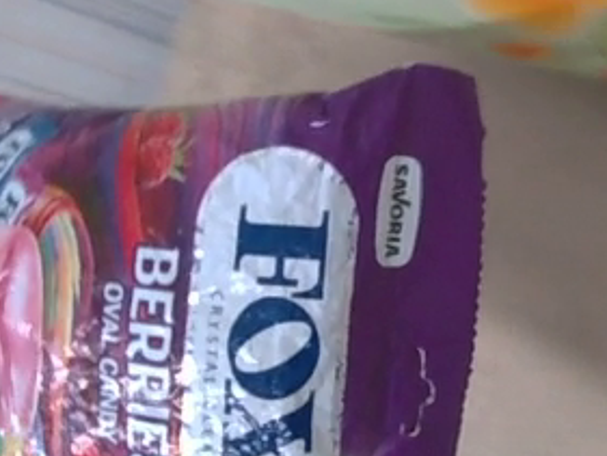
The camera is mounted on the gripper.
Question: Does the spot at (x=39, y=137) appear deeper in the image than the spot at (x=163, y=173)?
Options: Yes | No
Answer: Yes

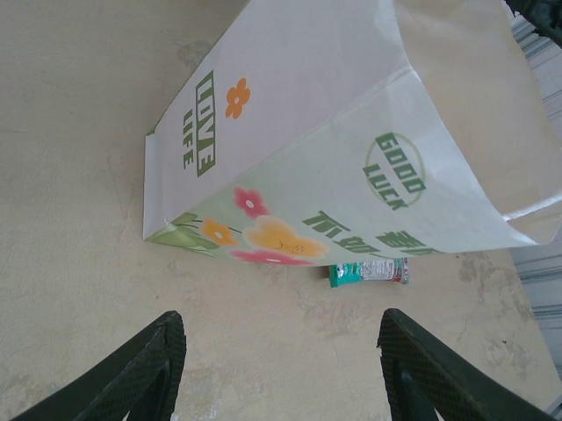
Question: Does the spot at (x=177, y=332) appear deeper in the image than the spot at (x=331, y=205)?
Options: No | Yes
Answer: No

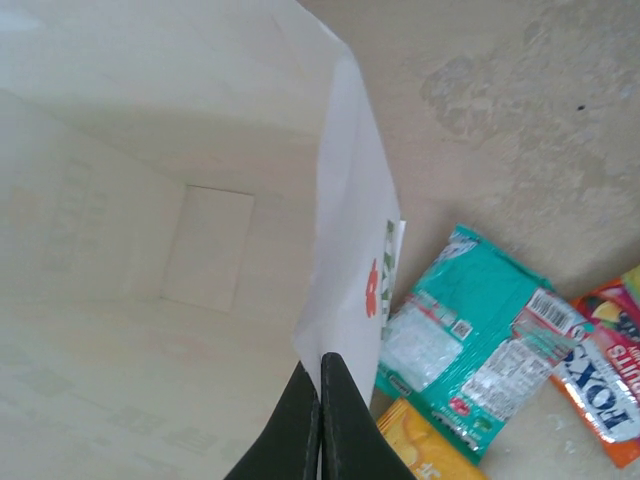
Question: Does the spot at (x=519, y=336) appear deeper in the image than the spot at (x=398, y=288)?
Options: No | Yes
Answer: No

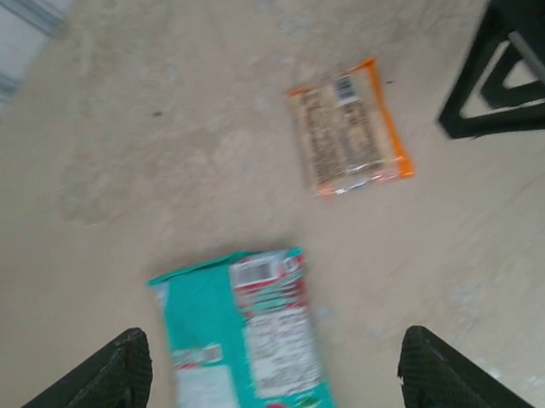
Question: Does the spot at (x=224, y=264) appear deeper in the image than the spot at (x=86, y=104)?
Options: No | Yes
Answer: No

